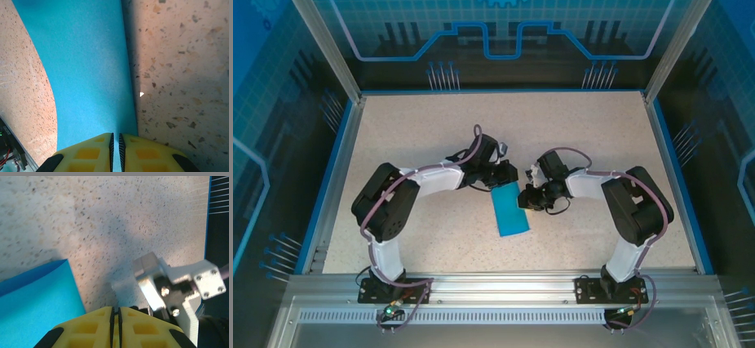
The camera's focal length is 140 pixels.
Operator: Follow the gripper's pointing line: does it get within 0.05 m of the sheet at pixel (x=32, y=305)?
Robot: no
